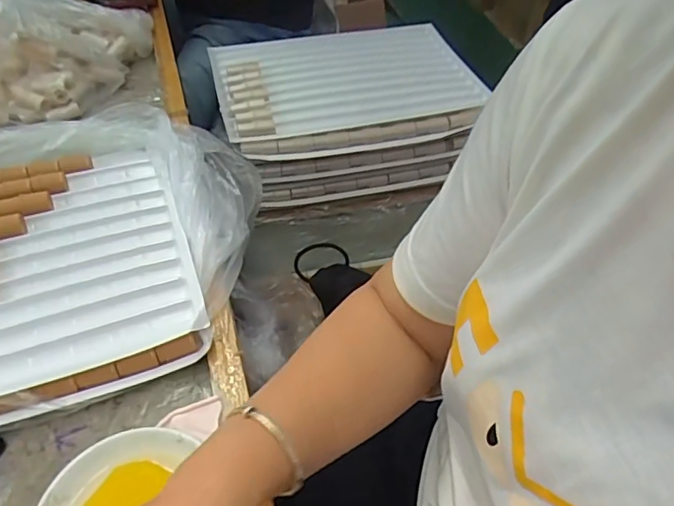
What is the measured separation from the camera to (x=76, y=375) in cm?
45.8

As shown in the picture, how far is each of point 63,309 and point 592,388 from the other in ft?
1.481

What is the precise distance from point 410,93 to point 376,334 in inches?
26.54

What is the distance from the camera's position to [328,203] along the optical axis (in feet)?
3.160

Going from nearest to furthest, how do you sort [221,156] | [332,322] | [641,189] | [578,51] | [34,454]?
[641,189]
[578,51]
[332,322]
[34,454]
[221,156]

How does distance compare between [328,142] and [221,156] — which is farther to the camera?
[328,142]

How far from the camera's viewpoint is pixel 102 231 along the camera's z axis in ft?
1.885

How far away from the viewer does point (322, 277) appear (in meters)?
0.790

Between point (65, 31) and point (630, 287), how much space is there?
84.6cm

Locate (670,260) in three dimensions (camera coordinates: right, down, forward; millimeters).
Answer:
(123, 3, 201)

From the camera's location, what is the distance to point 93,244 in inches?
22.11

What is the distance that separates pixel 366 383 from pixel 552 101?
8.26 inches

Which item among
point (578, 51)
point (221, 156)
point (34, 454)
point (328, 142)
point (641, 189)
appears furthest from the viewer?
point (328, 142)

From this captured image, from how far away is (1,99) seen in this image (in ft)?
2.425

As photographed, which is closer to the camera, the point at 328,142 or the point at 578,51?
the point at 578,51

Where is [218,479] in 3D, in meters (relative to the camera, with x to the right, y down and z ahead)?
(-0.062, 0.119, 0.288)

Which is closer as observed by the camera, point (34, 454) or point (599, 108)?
point (599, 108)

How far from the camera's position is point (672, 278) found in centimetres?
20.1

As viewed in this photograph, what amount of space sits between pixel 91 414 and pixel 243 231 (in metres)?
0.230

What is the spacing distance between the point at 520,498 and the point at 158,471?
0.275m

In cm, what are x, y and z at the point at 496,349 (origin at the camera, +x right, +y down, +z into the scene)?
(7.6, 4.6, 25.9)

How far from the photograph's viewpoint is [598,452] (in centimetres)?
22.0

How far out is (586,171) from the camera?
22.5cm
